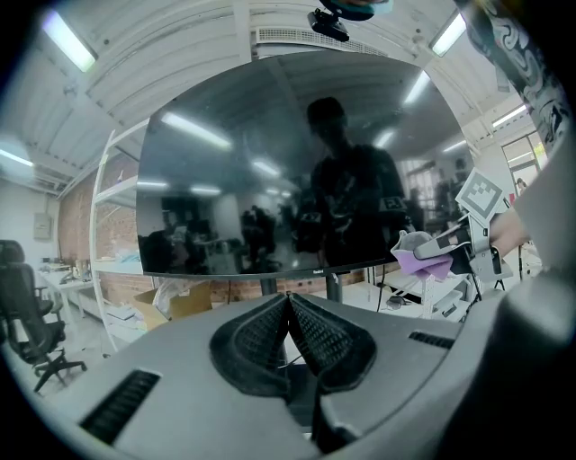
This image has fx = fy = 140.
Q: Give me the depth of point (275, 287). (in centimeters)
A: 43 cm
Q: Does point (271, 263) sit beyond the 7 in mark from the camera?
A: Yes
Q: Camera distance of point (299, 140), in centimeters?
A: 29 cm
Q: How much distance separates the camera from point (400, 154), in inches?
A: 10 in
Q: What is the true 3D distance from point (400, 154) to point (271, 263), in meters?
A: 0.41 m
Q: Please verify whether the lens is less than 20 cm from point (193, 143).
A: No
